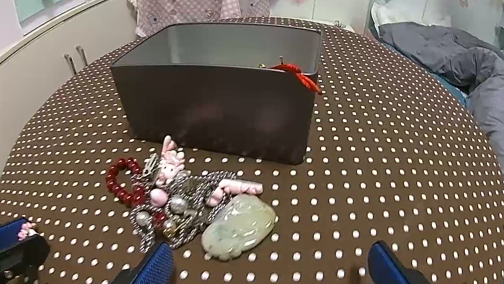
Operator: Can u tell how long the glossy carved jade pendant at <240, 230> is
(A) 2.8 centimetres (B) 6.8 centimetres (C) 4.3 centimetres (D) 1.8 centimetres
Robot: C
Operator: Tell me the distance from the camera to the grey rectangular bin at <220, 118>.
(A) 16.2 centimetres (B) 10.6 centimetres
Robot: A
